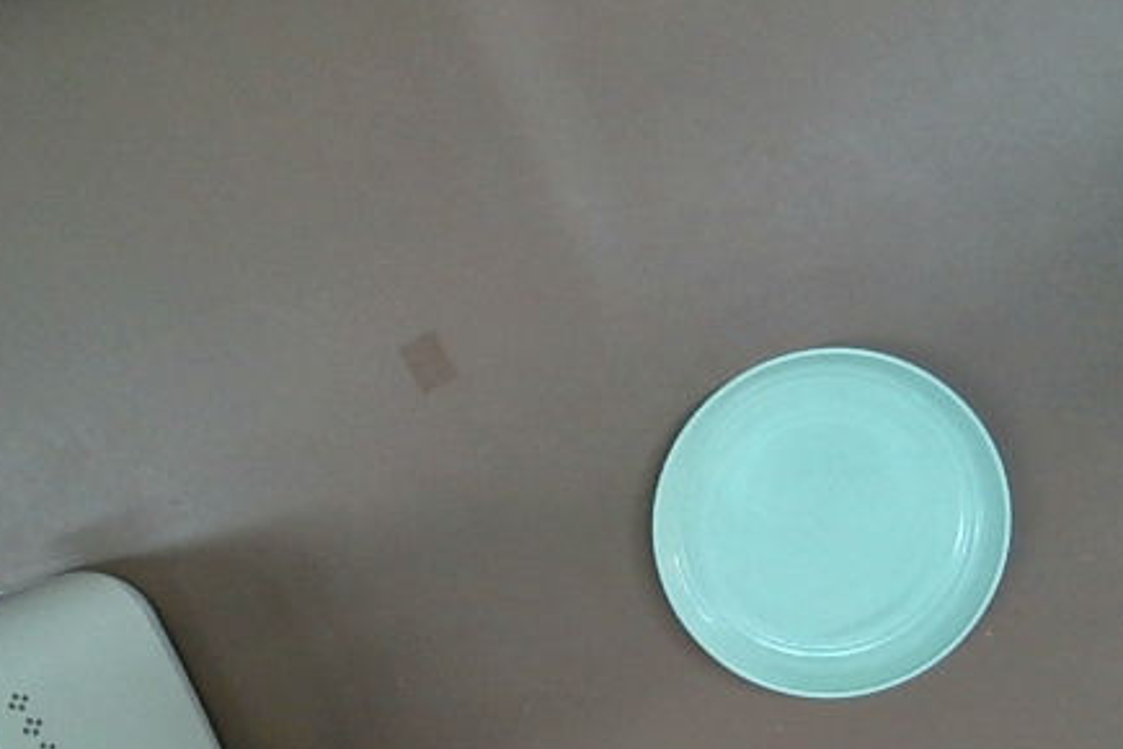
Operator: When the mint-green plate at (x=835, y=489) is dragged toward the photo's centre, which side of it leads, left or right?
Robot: Left.
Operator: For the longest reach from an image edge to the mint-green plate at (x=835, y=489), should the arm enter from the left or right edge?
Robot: Left.
